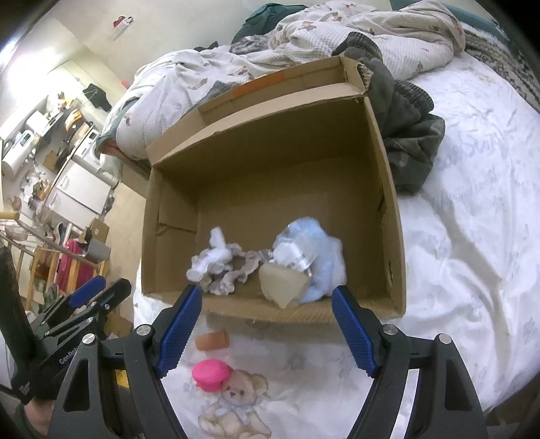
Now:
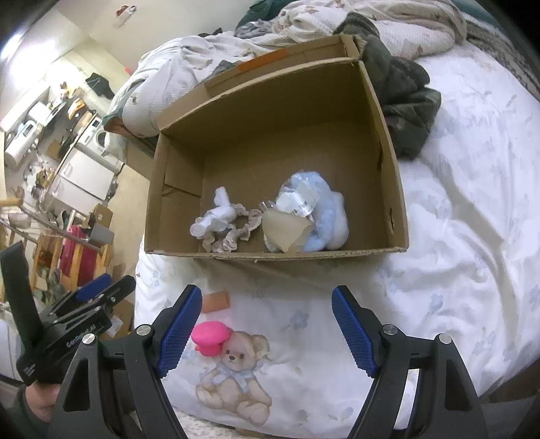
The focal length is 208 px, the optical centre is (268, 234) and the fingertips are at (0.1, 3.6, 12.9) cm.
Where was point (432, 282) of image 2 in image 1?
[428, 326]
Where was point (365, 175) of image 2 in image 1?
[364, 218]
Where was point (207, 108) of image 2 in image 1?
[200, 144]
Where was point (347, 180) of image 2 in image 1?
[347, 224]
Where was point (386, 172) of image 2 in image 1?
[387, 222]
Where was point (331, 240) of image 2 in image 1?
[329, 289]
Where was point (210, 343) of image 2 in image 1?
[211, 381]
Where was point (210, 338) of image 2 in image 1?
[211, 377]
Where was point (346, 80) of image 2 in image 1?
[348, 116]
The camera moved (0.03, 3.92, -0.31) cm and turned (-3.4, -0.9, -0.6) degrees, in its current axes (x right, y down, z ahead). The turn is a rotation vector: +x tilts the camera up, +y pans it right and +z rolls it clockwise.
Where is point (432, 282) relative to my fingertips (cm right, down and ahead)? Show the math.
In image 1: (428, 326)
Lens distortion: too large to triangulate
Depth ≈ 15.6 cm
Right of the camera ≈ 16.5 cm
Down from the camera ≈ 4.9 cm
Offset = (right, down, depth) - fingertips = (16.5, 4.9, 15.6) - (0.1, 3.6, 12.9) = (16.4, 1.3, 2.7) cm
Between the fingers? no
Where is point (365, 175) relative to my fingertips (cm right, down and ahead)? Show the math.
In image 1: (364, 218)
Lens distortion: too large to triangulate
Depth ≈ 22.0 cm
Right of the camera ≈ 11.4 cm
Down from the camera ≈ -7.0 cm
Offset = (right, down, depth) - fingertips = (11.4, -7.0, 22.0) - (0.1, 3.6, 12.9) = (11.3, -10.6, 9.1) cm
Between the fingers? no
